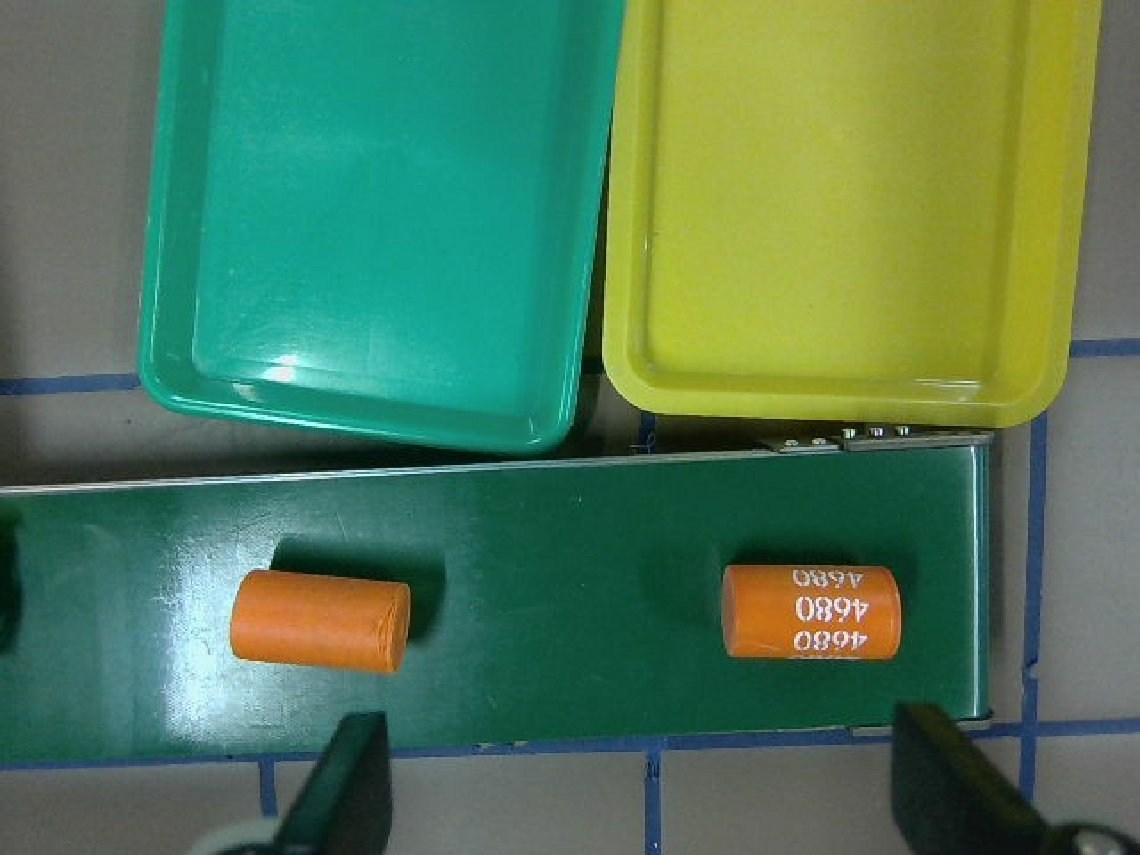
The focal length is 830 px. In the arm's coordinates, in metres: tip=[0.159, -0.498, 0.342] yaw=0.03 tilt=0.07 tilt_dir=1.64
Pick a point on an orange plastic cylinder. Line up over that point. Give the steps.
Orange plastic cylinder: pixel (781, 610)
Where the gripper would land: (600, 519)
Offset right in the picture ≈ 0.088 m
Offset up in the picture ≈ -0.044 m
Picture right, in the arm's axes = (cos(yaw), sin(yaw)) = (cos(0.03), sin(0.03)) = (1.000, 0.030)
Picture up, in the arm's axes = (-sin(yaw), cos(yaw)) = (-0.030, 1.000)
Move = offset right · picture right + offset up · picture up = 0.088 · (1.000, 0.030) + (-0.044) · (-0.030, 1.000) = (0.089, -0.041) m
Target = tip + move = (0.159, -0.498) + (0.089, -0.041) = (0.248, -0.539) m
Length of the move = √(0.089² + (-0.041)²) = 0.098 m
Lined up before the move (within 0.02 m)? 0.098 ≥ 0.02, so no
